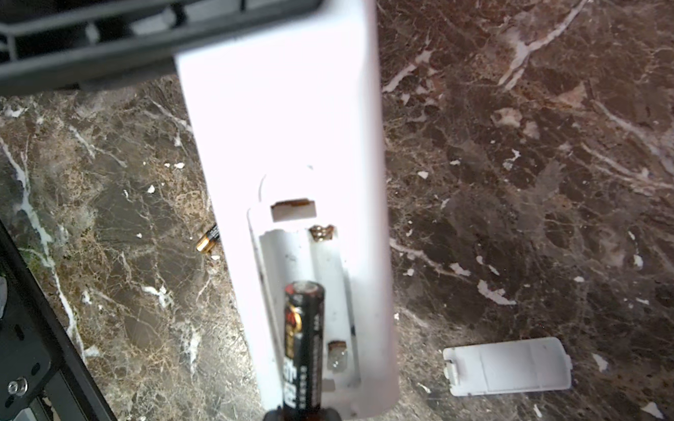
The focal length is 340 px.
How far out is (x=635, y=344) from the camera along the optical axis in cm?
19.4

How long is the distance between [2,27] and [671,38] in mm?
305

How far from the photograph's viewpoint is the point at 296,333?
0.083 m

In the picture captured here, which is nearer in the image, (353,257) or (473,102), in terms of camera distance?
(353,257)

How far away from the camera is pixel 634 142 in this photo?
8.49 inches

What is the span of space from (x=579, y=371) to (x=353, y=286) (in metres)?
0.171

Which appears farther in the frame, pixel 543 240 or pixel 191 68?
pixel 543 240

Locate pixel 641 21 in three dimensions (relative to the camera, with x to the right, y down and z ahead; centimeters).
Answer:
(17.4, -10.2, 22.9)

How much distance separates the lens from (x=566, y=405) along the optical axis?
193 millimetres

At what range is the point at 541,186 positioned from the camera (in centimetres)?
21.9

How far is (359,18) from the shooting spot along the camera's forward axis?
77 mm

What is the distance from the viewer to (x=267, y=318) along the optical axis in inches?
3.87

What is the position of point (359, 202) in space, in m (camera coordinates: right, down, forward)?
(0.005, -0.001, 0.089)

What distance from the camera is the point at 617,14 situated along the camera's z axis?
23.3 cm

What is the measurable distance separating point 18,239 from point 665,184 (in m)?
0.482

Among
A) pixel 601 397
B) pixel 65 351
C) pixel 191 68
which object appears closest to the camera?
pixel 191 68

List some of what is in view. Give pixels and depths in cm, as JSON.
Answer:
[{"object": "marble table", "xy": [579, 128], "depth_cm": 22.2}, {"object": "remote control", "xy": [289, 128], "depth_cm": 8.2}, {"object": "white battery cover", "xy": [508, 366], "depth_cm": 19.9}]

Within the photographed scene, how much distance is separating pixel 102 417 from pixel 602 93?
0.396 m
